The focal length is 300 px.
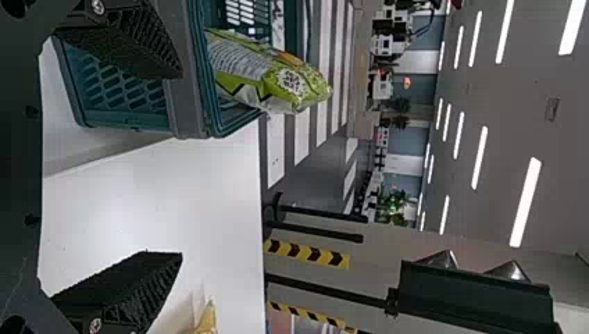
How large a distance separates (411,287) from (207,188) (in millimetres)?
1542

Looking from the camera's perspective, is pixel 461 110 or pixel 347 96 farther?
pixel 461 110

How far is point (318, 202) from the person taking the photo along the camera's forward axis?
485.2cm

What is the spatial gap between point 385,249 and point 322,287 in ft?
3.841

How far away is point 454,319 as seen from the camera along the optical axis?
1579 millimetres

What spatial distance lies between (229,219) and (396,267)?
2.216 meters

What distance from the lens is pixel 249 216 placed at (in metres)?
0.718

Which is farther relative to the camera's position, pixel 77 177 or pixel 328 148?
pixel 328 148

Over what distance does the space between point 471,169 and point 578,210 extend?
12.723 feet

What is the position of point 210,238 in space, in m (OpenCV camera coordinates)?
(-0.160, 0.139, 0.572)

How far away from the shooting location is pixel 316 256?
2.610 meters

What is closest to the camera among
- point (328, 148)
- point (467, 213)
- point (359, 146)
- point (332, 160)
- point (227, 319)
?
point (227, 319)

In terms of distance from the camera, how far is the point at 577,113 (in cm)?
289.2

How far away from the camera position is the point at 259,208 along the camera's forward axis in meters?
0.758

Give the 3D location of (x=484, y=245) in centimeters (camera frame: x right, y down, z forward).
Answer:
(177.8, 75.1, 280.5)

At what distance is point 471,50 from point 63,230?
927.3 cm

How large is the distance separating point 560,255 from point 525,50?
10.222 feet

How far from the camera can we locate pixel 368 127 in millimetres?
6810

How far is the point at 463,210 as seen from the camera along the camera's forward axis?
21.606 feet

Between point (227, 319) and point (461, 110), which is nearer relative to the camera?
point (227, 319)

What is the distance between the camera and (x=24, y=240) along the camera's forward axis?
121mm

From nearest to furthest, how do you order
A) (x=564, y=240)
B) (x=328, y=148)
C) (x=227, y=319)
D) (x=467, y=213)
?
(x=227, y=319) < (x=564, y=240) < (x=328, y=148) < (x=467, y=213)

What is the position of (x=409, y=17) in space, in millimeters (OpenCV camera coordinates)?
(3422, -4433, 8949)
